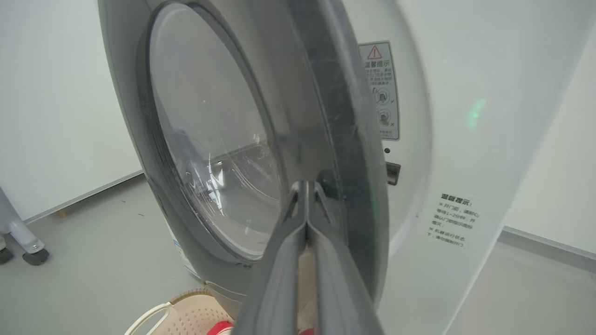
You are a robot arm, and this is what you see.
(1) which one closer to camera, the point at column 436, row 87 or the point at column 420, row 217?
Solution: the point at column 436, row 87
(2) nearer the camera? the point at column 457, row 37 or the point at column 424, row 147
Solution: the point at column 457, row 37
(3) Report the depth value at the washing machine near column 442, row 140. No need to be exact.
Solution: 17 cm
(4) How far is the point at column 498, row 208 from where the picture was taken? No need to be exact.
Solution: 16 cm
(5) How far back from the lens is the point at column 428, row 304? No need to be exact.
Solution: 23 cm
